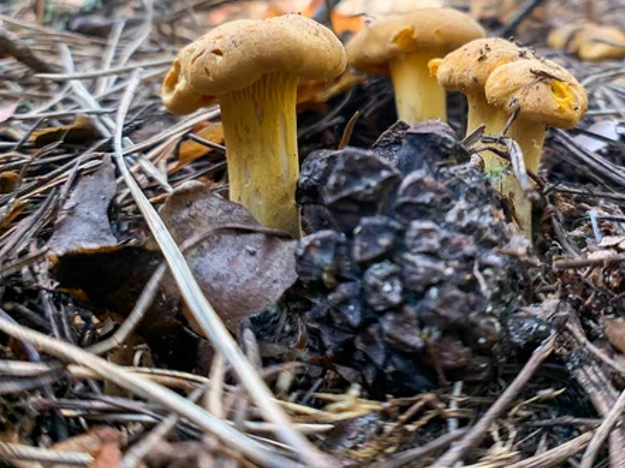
greater camera distance (the yellow mushroom cap at x=250, y=58, the dark decaying pine cone at x=407, y=260): The yellow mushroom cap.
the mushroom stem at x=265, y=149 tip-to-tip length: 3.3 centimetres.
the mushroom stem at x=265, y=149 depth estimate: 18.5 centimetres.
true width of the small mushroom at x=258, y=102: 4.0 centimetres.
required jaw opening for the dark decaying pine cone at x=407, y=260: 3.9 centimetres.
